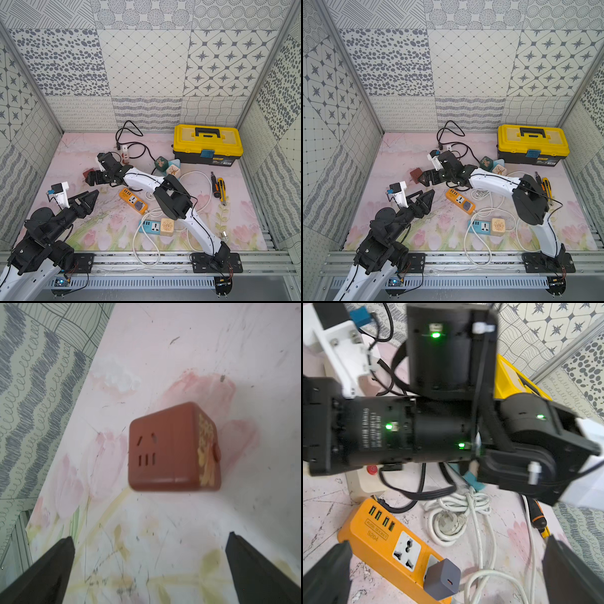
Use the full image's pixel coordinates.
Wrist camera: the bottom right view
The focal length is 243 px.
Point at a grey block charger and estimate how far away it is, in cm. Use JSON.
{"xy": [442, 579], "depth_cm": 27.7}
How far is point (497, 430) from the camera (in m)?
0.174
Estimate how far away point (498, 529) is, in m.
0.509
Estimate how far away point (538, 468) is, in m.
0.167
